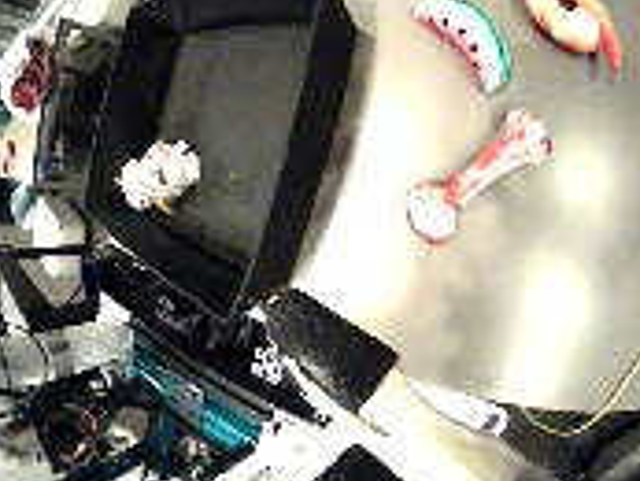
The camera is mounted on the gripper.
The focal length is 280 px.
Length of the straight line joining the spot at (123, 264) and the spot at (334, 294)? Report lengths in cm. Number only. 131.6
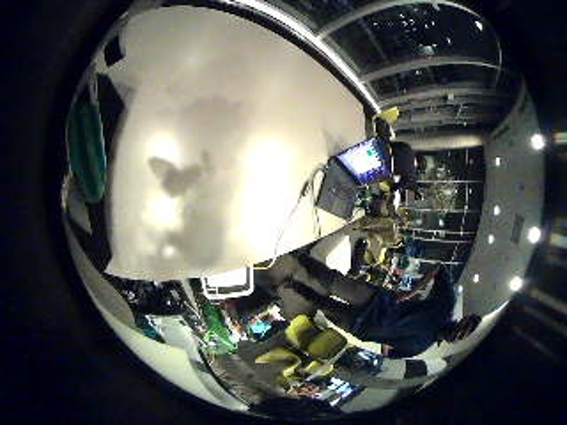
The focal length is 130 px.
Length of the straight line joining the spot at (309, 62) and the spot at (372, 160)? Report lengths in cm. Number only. 60.1
